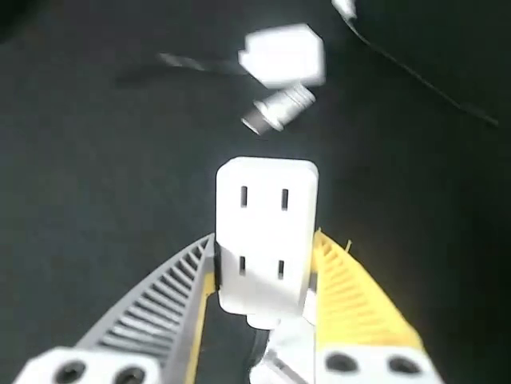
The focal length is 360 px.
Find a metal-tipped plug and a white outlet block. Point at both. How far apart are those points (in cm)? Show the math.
Metal-tipped plug: pixel (279, 109), depth ≈ 29.3 cm
White outlet block: pixel (265, 217), depth ≈ 12.2 cm
Offset across the image ≈ 7.6 cm
Depth offset = 29.3 - 12.2 = 17.1 cm
Distance = √(offset across the image² + depth offset²) = √(7.6² + 17.1²) = 18.7 cm
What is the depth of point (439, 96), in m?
0.266
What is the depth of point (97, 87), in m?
0.339
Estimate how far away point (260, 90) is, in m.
0.299
